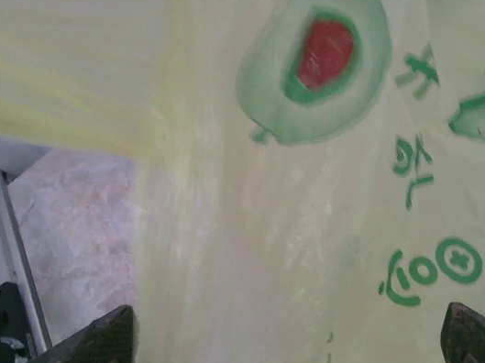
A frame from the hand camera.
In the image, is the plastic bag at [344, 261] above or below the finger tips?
above
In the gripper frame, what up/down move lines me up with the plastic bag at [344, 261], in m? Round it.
0.11 down
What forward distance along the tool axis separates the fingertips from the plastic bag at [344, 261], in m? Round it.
0.18
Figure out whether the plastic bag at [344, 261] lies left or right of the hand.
right
